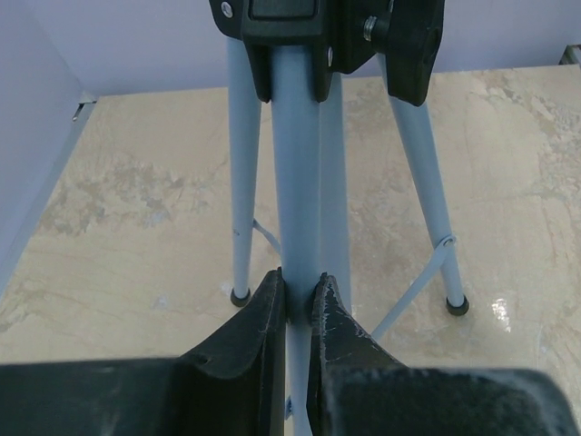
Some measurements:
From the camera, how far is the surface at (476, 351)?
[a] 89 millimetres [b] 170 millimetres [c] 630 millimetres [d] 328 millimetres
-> d
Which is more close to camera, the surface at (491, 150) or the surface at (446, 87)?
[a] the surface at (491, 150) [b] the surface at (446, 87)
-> a
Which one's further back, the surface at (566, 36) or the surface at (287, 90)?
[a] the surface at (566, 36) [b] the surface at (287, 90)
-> a
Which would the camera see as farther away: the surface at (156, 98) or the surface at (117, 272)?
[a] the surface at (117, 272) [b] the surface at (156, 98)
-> b
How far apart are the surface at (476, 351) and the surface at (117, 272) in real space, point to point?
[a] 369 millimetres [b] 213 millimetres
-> a
